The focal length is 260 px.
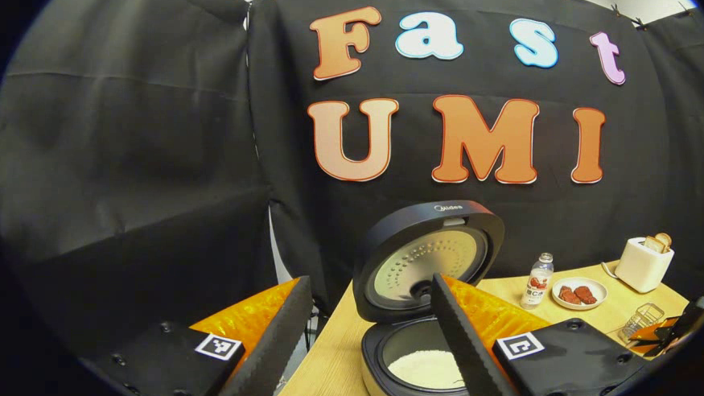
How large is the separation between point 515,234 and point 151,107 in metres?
1.183

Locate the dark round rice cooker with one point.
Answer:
(415, 369)

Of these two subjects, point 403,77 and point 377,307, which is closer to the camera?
point 377,307

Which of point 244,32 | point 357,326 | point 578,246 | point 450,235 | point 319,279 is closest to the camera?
point 450,235

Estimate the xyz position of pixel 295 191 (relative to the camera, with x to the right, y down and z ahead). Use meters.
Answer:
(-0.228, -0.025, 1.022)

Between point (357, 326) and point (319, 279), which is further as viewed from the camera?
point (319, 279)

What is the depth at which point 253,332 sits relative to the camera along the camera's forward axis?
9.0 cm

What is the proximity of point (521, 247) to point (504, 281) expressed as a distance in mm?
150

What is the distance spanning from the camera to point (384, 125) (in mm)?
820

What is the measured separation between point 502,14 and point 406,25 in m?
0.373

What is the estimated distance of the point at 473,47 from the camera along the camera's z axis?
0.650 metres

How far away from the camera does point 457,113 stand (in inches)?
28.60

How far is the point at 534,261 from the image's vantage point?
756 millimetres

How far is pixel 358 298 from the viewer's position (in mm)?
339

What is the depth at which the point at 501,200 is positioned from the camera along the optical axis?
2.465 ft

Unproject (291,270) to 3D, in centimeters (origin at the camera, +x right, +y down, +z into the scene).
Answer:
(-27.6, 38.0, 111.0)

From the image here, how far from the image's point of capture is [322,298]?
114.7 centimetres

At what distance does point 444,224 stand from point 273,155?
83.5cm
